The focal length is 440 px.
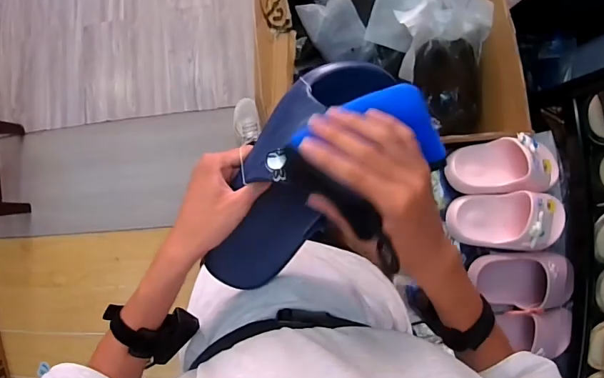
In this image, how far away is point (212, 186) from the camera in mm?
428

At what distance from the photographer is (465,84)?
89.9 cm

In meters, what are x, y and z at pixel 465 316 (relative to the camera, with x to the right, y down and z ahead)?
(0.170, 0.129, 0.416)

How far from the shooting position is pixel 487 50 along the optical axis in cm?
88.2

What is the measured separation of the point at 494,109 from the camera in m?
0.875

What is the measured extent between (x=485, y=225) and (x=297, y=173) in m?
0.493

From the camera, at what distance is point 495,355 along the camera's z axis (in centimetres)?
42.3

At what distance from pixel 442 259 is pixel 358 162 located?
0.128m

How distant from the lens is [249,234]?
44.8 centimetres

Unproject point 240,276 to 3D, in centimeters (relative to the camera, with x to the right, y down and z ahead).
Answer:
(-6.7, 9.6, 47.6)

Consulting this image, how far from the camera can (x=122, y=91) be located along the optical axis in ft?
4.975

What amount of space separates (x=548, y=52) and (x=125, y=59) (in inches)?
54.97

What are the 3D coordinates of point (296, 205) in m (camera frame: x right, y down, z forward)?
(-0.006, 0.017, 0.440)

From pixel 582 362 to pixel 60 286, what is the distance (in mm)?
1697

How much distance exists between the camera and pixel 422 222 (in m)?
0.369

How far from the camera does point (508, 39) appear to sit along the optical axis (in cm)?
75.7

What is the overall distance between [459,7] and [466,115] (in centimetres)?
24.1
